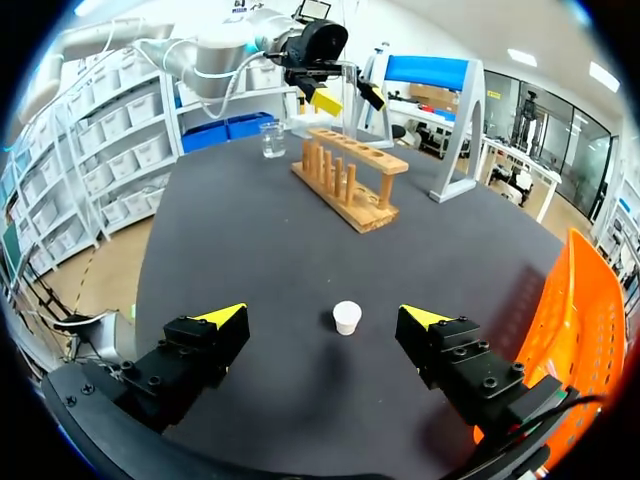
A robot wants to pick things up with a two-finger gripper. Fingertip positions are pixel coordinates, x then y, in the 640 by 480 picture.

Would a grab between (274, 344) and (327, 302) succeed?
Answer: No

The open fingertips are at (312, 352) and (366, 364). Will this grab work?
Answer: No

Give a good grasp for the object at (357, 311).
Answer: [[319, 319], [370, 326]]

